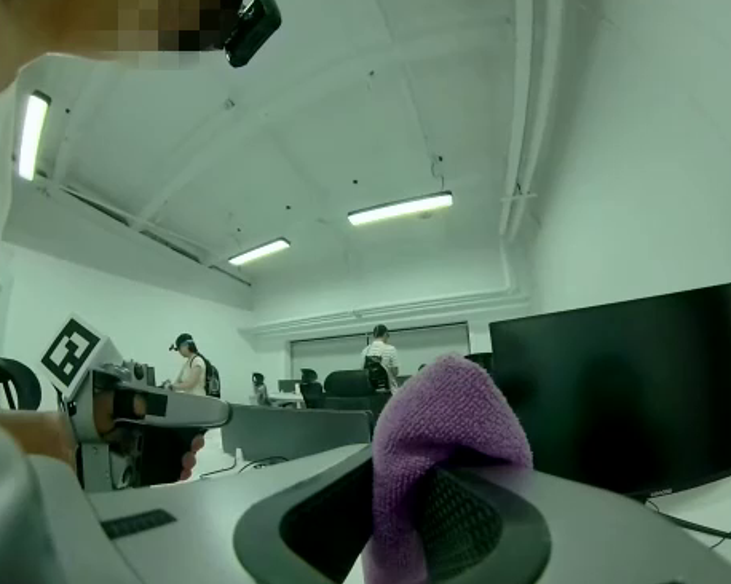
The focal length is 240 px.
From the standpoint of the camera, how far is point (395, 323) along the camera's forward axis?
13.389ft

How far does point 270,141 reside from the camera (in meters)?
2.446

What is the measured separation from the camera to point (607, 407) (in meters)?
0.255

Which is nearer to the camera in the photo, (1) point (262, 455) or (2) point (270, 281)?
(1) point (262, 455)

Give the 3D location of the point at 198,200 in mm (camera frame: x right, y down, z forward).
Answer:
(-2401, -1369, 3161)

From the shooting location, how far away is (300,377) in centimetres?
475.8

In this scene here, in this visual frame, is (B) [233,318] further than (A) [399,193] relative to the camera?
Yes

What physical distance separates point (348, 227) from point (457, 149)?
196.5 centimetres

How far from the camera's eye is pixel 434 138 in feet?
7.853

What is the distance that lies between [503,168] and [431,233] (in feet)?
5.201

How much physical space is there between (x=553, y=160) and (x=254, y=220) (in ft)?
13.233

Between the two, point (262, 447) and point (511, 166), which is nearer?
point (262, 447)

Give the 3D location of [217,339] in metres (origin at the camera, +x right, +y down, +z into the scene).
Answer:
(-2.917, 0.840, 4.388)

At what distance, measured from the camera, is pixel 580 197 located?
156.1cm

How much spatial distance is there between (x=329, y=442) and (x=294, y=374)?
446.7 cm

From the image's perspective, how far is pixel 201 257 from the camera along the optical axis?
4.464 metres

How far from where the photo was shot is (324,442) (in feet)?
2.486
